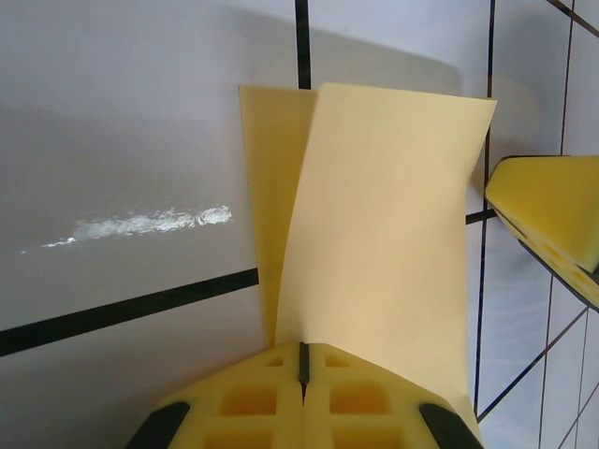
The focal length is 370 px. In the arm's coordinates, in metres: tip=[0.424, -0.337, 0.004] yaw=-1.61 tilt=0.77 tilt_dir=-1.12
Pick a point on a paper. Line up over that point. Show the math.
Paper: at (372, 280)
Spot straight below the gripper: (303, 361)
Error right in the image ≈ 0.023 m
Error up in the image ≈ 0.017 m
Image right, in the arm's axes = (cos(yaw), sin(yaw)) = (cos(-1.61), sin(-1.61)) = (-0.039, -0.999)
Image up, in the arm's axes = (-sin(yaw), cos(yaw)) = (0.999, -0.039)
Move = error right · image right + error up · image up = 0.023 · (-0.039, -0.999) + 0.017 · (0.999, -0.039) = (0.016, -0.024) m
Goal = tip + move = (0.424, -0.337) + (0.016, -0.024) = (0.440, -0.361) m
Distance to move = √(0.016² + (-0.024)²) = 0.029 m
Already lined up (within 0.02 m)? 0.029 ≥ 0.02, so no
